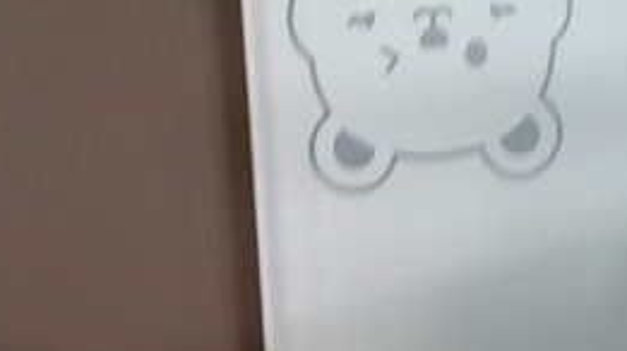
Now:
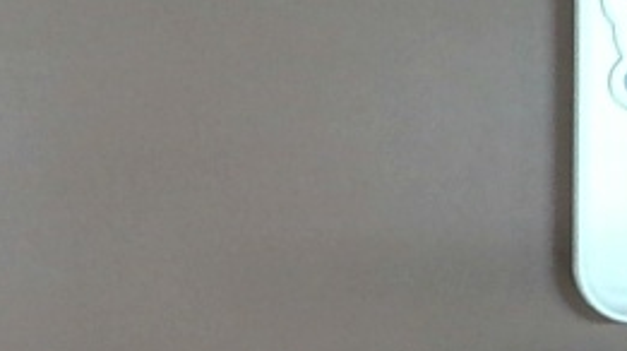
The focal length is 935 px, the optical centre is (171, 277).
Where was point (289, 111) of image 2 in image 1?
out of view
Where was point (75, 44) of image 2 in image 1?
out of view
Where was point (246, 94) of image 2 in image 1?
out of view
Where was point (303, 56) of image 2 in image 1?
out of view
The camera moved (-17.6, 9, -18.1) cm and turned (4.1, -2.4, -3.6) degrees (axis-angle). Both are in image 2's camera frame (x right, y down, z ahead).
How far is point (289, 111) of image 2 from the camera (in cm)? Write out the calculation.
In image 1: out of view, so can't triangulate
Estimated depth ≈ 50.5 cm
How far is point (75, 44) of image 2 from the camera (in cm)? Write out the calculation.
In image 1: out of view, so can't triangulate
Estimated depth ≈ 49.8 cm
